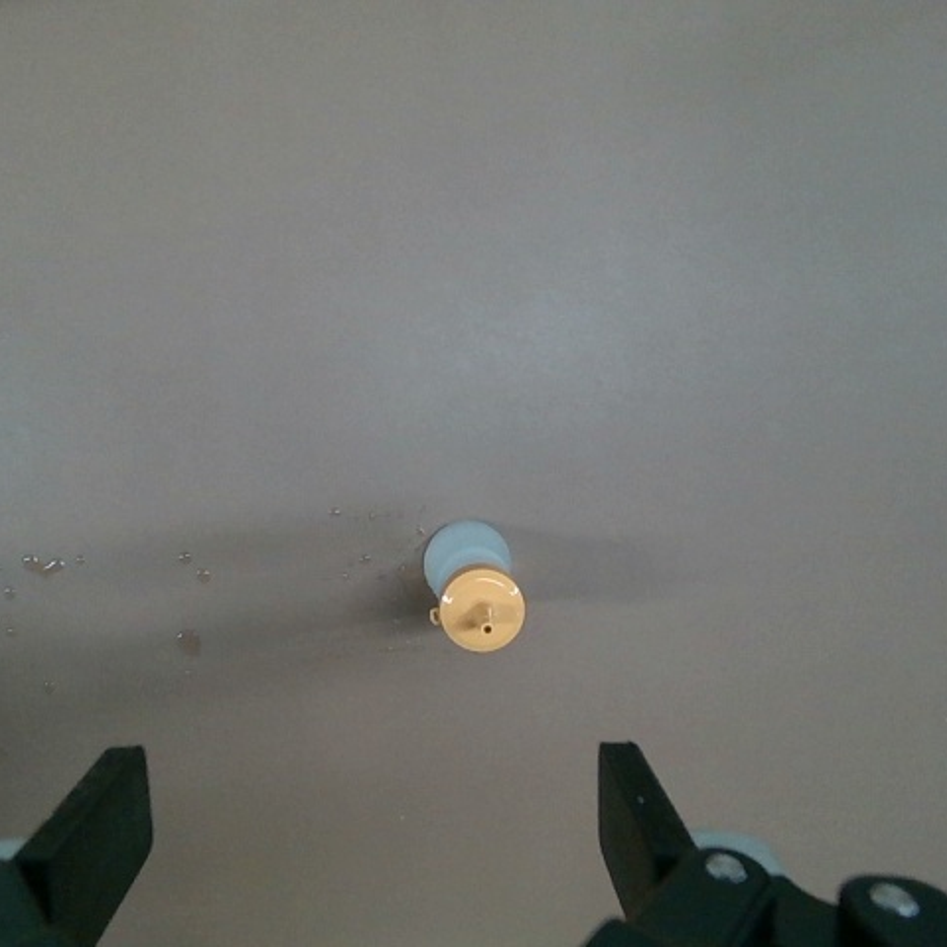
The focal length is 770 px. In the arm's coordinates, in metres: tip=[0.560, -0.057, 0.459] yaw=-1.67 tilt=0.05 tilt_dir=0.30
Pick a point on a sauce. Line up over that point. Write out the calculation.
Sauce: at (476, 594)
Going straight down, the gripper lands at: (419, 508)
Offset right in the image ≈ 0.038 m
Offset up in the image ≈ -0.035 m
Image right, in the arm's axes = (cos(yaw), sin(yaw)) = (cos(-1.67), sin(-1.67)) = (-0.099, -0.995)
Image up, in the arm's axes = (-sin(yaw), cos(yaw)) = (0.995, -0.099)
Move = offset right × image right + offset up × image up = 0.038 × (-0.099, -0.995) + (-0.035) × (0.995, -0.099) = (-0.039, -0.034) m
New position = tip + move = (0.560, -0.057) + (-0.039, -0.034) = (0.521, -0.091) m
Length of the move = √((-0.039)² + (-0.034)²) = 0.052 m
Already lined up (within 0.02 m)? 0.052 ≥ 0.02, so no
